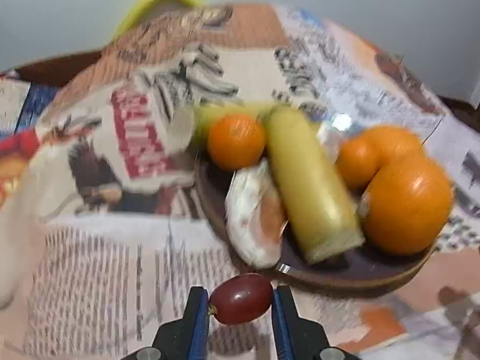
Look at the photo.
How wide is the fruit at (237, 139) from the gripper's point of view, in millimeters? 38mm
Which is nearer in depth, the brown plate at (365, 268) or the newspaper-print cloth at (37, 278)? The newspaper-print cloth
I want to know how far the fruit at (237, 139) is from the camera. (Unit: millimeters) 191mm
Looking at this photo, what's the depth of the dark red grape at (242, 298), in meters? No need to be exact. 0.12m
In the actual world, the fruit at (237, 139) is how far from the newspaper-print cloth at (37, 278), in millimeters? 148mm
